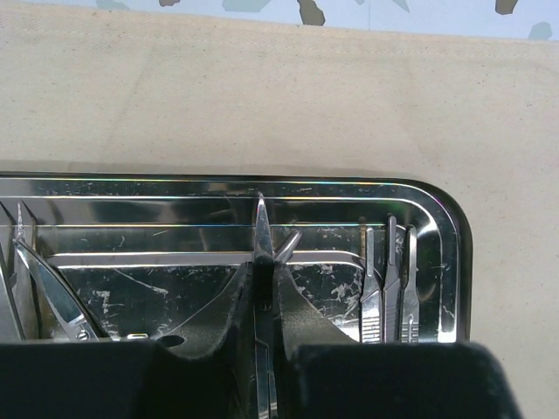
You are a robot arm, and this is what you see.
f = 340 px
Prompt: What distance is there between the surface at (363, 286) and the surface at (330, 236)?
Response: 1.1 inches.

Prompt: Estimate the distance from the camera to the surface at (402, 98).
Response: 6.4 inches.

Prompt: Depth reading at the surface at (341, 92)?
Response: 6.2 inches.

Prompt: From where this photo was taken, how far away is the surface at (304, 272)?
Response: 6.2 inches.

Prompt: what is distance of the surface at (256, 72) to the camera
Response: 6.0 inches.

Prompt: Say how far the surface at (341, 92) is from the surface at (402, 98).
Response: 1.2 inches.

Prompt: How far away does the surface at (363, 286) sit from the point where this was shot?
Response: 6.3 inches.

